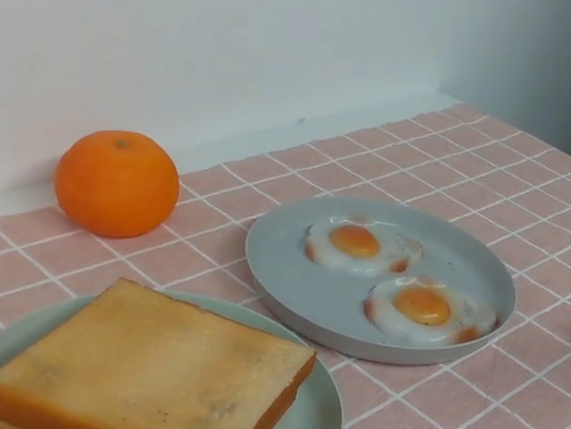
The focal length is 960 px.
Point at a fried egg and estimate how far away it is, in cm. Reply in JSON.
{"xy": [419, 310], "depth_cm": 61.6}
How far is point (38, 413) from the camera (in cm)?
42.1
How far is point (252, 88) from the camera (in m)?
0.774
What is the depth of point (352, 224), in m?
0.704
